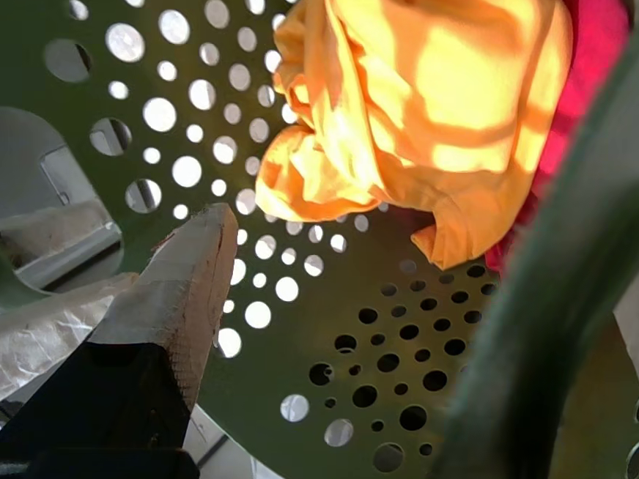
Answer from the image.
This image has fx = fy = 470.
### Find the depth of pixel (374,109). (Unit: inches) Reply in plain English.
I'd say 10.5 inches.

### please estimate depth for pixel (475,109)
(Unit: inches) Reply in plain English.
It's about 8.8 inches away.

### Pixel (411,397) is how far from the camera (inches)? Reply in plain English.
12.3 inches, roughly.

